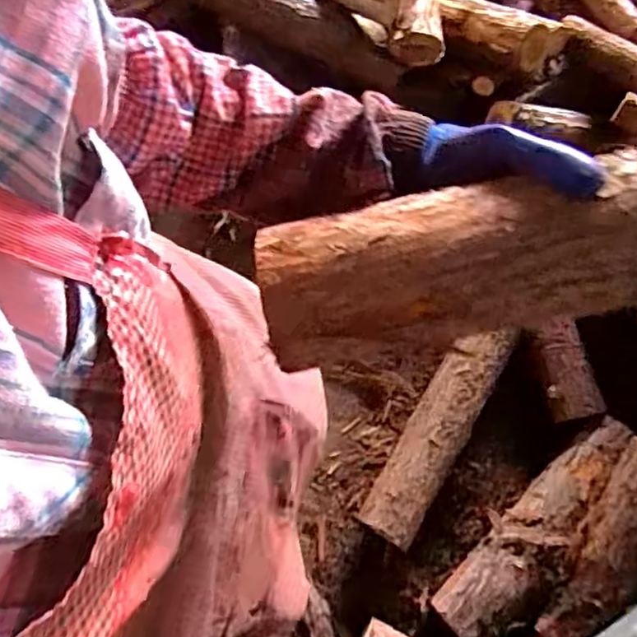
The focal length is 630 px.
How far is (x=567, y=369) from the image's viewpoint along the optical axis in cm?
133.6

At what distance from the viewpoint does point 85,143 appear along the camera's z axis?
0.250 meters

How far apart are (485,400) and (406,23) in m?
0.845

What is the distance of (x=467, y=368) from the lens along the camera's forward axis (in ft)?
4.323

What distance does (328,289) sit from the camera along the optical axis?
1.183ft

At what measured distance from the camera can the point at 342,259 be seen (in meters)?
0.360

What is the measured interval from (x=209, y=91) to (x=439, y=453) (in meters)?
1.019

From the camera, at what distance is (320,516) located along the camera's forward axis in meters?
1.341

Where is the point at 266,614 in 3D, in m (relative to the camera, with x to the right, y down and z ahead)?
(-0.049, 0.271, 0.646)

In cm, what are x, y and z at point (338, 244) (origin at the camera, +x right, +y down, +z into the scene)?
(1.2, -4.5, 36.4)

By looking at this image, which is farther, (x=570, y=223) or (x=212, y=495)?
(x=212, y=495)

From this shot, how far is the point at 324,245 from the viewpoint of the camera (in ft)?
1.201

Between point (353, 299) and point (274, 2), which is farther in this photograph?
point (274, 2)

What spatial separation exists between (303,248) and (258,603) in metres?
0.395

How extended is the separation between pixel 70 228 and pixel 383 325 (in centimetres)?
18.7

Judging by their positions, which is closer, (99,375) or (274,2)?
(99,375)

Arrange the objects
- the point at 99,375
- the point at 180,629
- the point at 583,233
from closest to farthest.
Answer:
the point at 99,375, the point at 583,233, the point at 180,629

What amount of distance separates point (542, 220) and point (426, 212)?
0.214 feet

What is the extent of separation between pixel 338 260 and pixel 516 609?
1.069m

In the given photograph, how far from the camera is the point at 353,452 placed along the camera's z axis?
4.547ft

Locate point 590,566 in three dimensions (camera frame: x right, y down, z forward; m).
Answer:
(0.482, 0.426, 1.196)

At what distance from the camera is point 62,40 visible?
0.202m

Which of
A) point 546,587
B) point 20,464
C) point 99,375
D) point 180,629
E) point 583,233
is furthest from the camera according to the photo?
point 546,587
